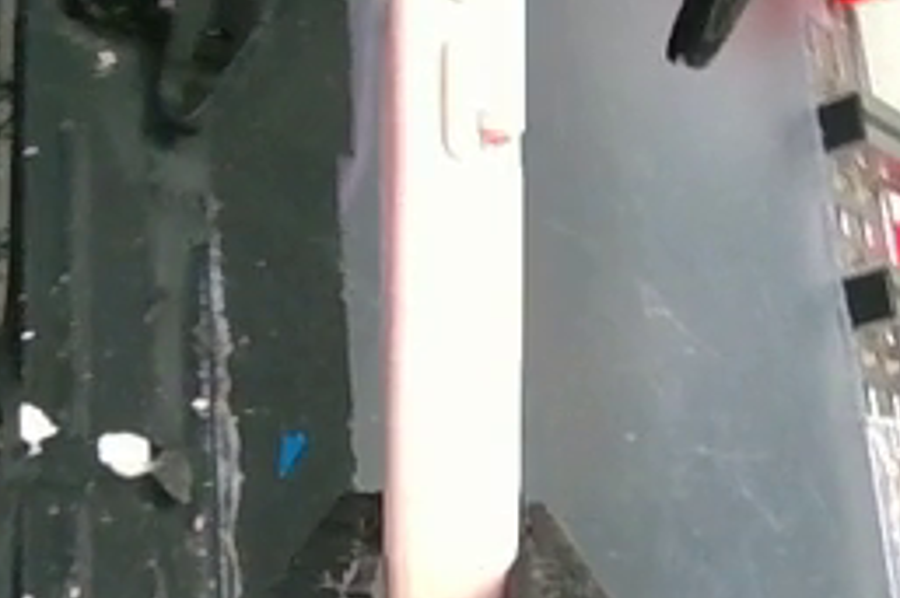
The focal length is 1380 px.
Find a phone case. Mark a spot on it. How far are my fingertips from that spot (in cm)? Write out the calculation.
Where the fingertips would meet: at (447, 525), depth ~ 14.9 cm
Phone case: at (450, 33), depth ~ 11.9 cm
Ahead = object depth - fingertip depth = 11.9 - 14.9 = -3.0 cm
Right of the fingertips ~ 0.1 cm
Down from the fingertips ~ -4.6 cm
Total distance = sqrt(ahead**2 + right**2 + down**2) = sqrt((-3.0)**2 + 0.1**2 + (-4.6)**2) = 5.5 cm
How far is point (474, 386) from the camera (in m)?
0.118
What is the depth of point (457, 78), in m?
0.119
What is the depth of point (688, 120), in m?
0.674
